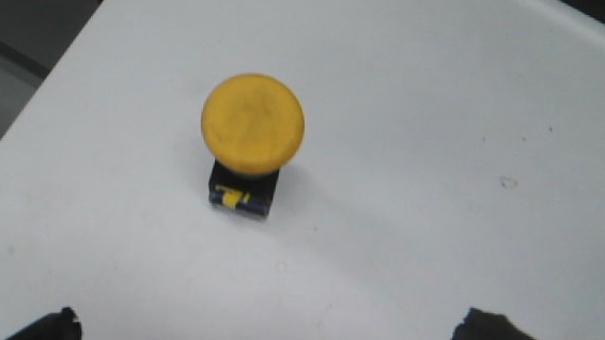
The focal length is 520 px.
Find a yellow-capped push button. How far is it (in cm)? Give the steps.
Location: (252, 114)
Endpoints: (216, 88), (288, 159)
Size in the image = sqrt((288 - 216)^2 + (159 - 88)^2) = 101 px
Actual size: about 3.8 cm
Depth = focal length * actual size / size in the image = 520 * 3.8 / 101 = 19.6 cm
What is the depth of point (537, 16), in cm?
30.3
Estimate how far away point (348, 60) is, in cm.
28.6
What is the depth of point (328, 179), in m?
0.268
